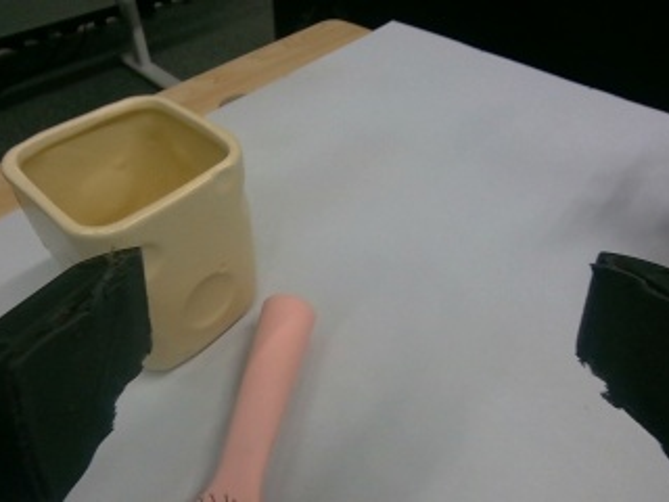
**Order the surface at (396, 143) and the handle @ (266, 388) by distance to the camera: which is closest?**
The handle @ (266, 388)

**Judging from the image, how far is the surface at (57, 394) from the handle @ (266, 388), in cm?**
15.7 centimetres

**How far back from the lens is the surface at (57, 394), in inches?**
2.5 inches

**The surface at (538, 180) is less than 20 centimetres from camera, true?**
No

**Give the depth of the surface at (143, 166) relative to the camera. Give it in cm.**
24.1 centimetres

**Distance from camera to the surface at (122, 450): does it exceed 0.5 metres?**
No

